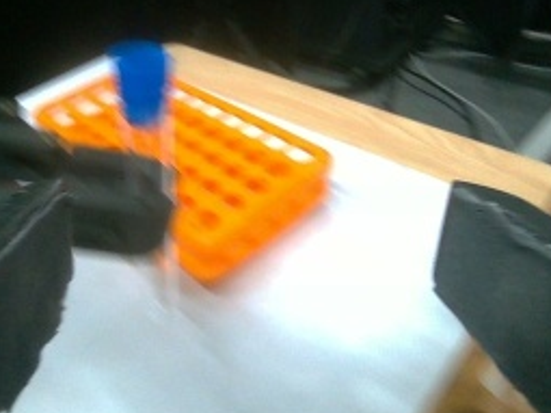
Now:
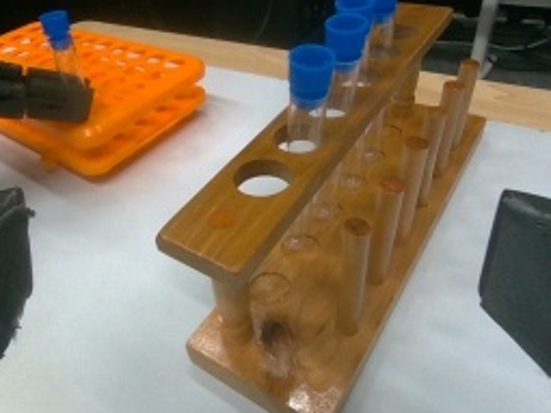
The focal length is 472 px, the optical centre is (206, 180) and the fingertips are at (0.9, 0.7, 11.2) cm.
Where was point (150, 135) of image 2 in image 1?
[267, 236]
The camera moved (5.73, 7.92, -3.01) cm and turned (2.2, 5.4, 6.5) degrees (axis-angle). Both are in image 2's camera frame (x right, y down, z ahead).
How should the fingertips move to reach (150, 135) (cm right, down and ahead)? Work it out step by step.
Match in image 1: (267, 236)
Lens distortion: small
With the camera's turn undone = (267, 236) rotated by (-2.2, -5.4, -6.5) degrees = (229, 249)
Parallax in y = 249 − 135 = 114 px
Pixels from centre = 249 − 180 = 69 px
Depth = (focal length × move down − pixels from centre × move ahead) / parallax = (472 × 7.92 − 69 × (-3.01)) / 114 = (3738.24 − (-207.69)) / 114 = 3945.93 / 114 = 34.6 cm
Right of the camera = (x − centre x) × depth / focal length = (150 − 206) × 34.6 / 472 = -4.1 cm
Down from the camera = (y − centre y) × depth / focal length = (135 − 180) × 34.6 / 472 = -3.3 cm
From the fingertips = (right, down, depth) − fingertips = (-4.1, -3.3, 34.6) − (0.9, 0.7, 11.2) = (-5.0, -4.0, 23.4) cm
Between the fingers? no
